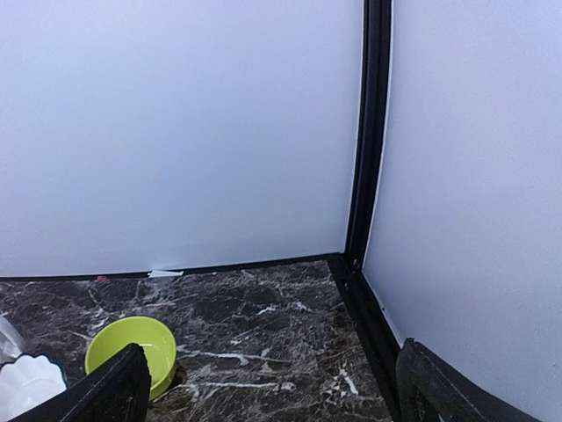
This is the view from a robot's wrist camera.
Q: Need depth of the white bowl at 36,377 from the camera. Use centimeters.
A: approx. 26.7 cm
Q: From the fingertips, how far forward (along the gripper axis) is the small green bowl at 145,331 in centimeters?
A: approx. 17.4 cm
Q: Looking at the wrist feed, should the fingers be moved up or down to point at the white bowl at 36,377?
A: down
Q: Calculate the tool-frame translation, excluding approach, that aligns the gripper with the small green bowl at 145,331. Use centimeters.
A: left by 16.0 cm, down by 19.2 cm
